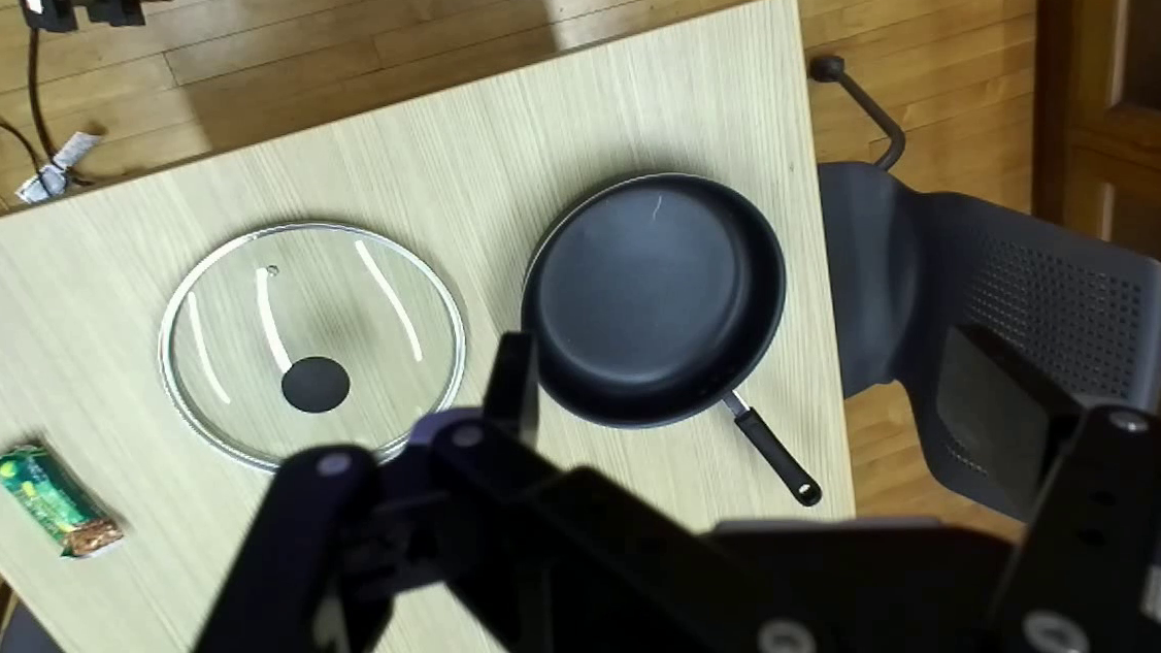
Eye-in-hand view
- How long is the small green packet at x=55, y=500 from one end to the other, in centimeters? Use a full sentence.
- From one end to the other, the small green packet at x=55, y=500 is roughly 12.9 centimeters.
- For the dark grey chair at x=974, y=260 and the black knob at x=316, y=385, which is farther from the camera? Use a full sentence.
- Comparing how far the dark grey chair at x=974, y=260 and the black knob at x=316, y=385 are from the camera, the farther is the dark grey chair.
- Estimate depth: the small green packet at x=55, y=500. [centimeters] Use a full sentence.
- The camera sees the small green packet at x=55, y=500 at a depth of 70.8 centimeters.
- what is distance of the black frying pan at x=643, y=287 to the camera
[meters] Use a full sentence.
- The distance between the lens and the black frying pan at x=643, y=287 is 0.806 meters.
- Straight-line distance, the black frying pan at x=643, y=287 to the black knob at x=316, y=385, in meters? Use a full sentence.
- The direct distance between the black frying pan at x=643, y=287 and the black knob at x=316, y=385 works out to 0.339 meters.
